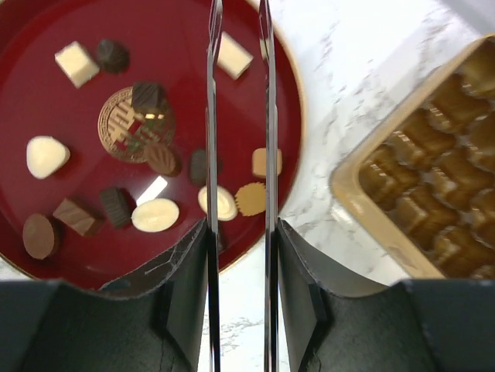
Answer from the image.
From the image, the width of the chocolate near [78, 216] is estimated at 2 cm.
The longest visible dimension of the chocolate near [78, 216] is 4 cm.
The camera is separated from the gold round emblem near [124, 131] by 28 cm.
